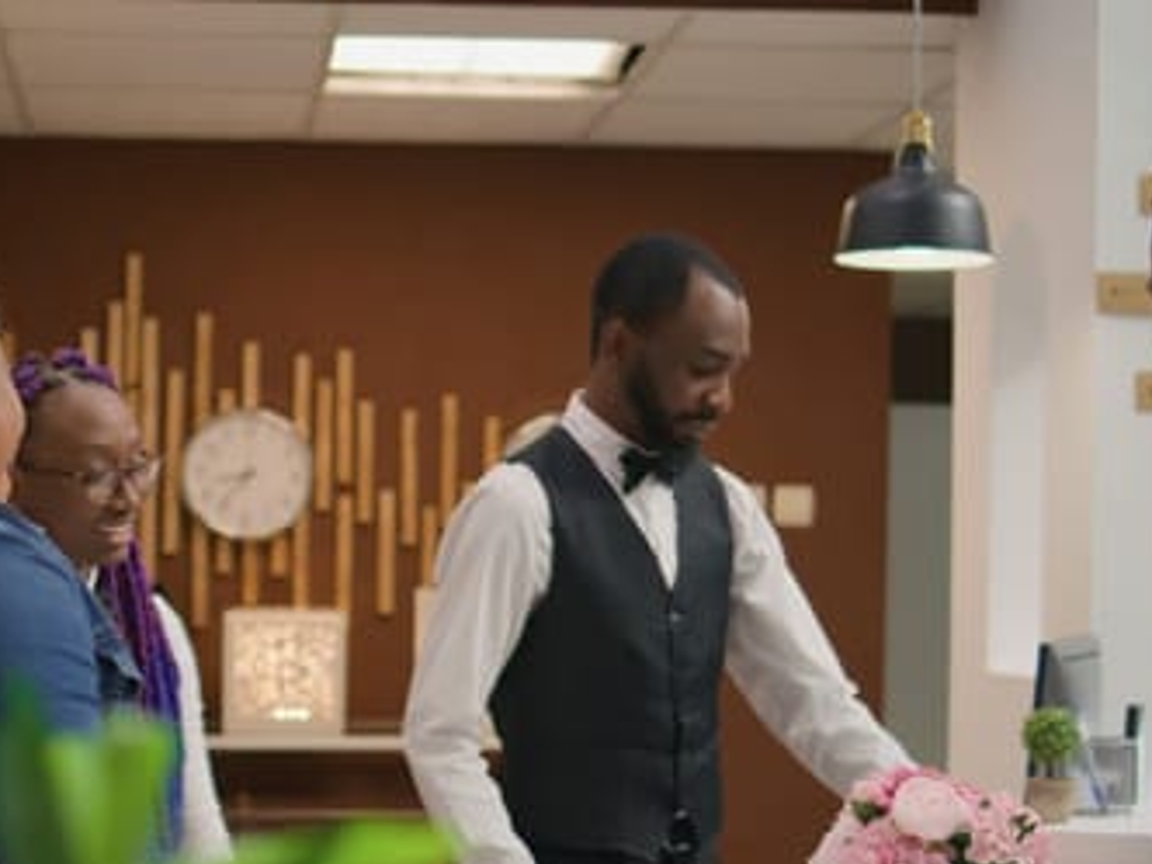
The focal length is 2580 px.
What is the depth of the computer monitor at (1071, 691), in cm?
380.9
